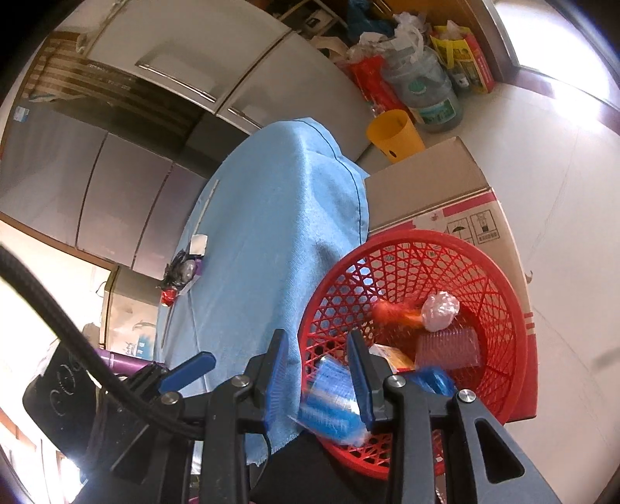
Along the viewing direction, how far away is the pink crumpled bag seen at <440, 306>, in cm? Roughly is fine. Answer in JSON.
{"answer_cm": 27}
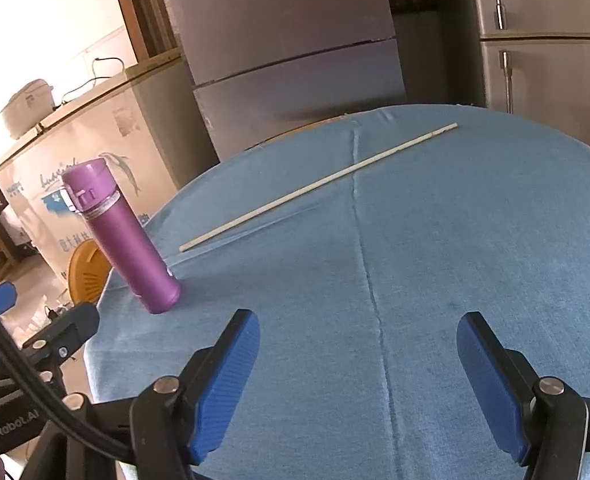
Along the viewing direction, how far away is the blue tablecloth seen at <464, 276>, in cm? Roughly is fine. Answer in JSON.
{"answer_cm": 35}
